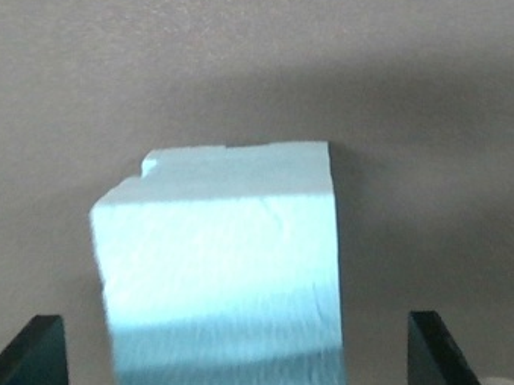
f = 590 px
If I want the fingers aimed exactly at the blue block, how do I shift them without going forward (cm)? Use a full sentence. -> In the wrist camera view, aligning the jaws with the blue block takes a move of 0.4 cm to the left and 3.8 cm up.
